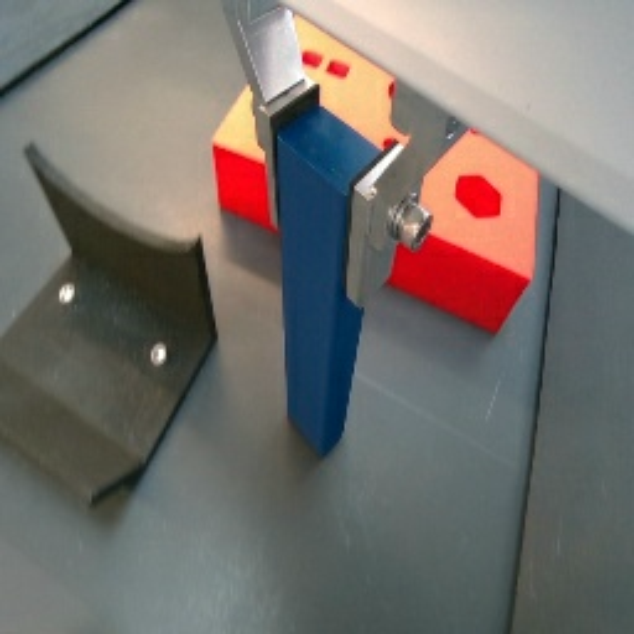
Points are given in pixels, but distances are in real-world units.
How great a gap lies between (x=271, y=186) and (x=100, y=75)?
34.0 cm

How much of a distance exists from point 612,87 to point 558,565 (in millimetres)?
204

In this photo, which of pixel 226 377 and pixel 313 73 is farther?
pixel 313 73

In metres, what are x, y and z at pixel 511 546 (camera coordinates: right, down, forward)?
(0.116, 0.099, 0.221)

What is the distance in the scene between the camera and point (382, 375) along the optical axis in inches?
10.31

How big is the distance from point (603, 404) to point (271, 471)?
19.7 cm

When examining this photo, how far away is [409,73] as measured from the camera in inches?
2.95

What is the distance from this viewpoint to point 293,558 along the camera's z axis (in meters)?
0.210

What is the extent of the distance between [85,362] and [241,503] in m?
0.120

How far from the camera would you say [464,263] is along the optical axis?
0.256 metres

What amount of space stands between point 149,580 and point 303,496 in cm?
8.7

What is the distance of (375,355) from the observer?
0.880 feet

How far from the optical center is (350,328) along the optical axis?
172 mm

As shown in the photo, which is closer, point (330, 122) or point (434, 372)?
point (330, 122)

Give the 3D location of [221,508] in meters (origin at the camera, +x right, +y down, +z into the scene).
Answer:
(-0.050, 0.082, 0.218)

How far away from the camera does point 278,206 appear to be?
0.150 m

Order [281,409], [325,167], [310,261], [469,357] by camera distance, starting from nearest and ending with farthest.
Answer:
[325,167]
[310,261]
[281,409]
[469,357]

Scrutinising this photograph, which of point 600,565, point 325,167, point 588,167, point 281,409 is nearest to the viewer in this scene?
point 588,167

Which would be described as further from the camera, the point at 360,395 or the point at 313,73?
the point at 313,73

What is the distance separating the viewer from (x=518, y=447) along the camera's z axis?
9.72 inches

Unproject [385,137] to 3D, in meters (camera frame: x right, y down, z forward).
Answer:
(0.057, -0.102, 0.292)

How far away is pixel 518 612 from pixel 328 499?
0.107m

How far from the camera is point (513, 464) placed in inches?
9.52
